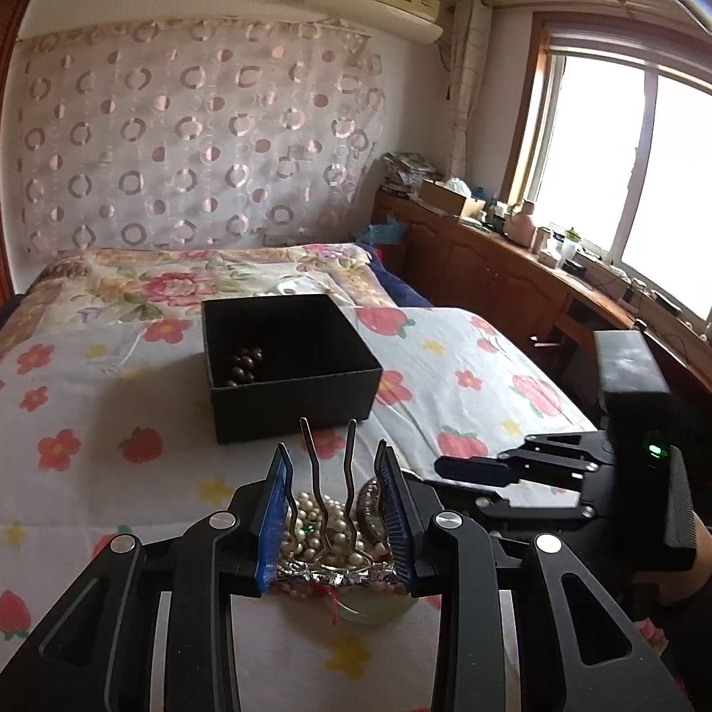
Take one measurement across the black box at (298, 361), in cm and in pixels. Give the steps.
Physical size ≈ 14.1 cm
Opposite edges: (208, 372), (371, 353)
Apparent size = √((371 - 208)² + (372 - 353)²) = 164 px
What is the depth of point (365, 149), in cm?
184.8
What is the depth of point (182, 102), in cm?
125.5
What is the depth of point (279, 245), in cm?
207.7
